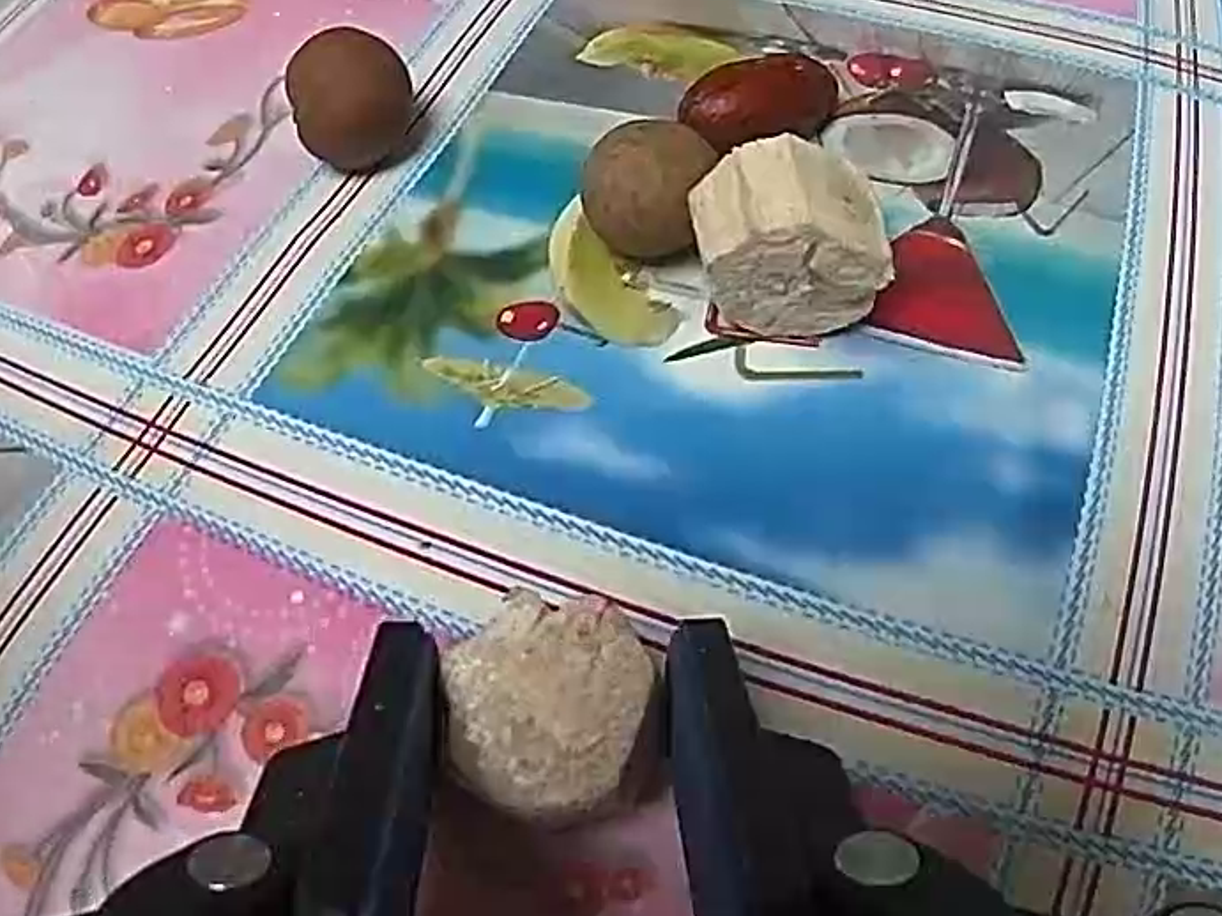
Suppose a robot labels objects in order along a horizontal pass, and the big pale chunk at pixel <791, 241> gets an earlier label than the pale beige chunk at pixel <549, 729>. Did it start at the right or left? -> Right
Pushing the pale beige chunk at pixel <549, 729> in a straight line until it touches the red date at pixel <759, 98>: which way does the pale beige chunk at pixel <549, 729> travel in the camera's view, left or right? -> Right
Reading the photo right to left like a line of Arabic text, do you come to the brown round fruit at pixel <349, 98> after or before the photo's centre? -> After
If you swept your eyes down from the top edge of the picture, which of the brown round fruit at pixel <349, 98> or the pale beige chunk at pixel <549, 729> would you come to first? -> The brown round fruit
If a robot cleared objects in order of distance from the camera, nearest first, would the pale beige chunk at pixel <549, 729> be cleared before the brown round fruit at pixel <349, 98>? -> Yes
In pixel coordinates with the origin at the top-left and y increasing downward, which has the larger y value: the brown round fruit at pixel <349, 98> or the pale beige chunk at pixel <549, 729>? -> The pale beige chunk
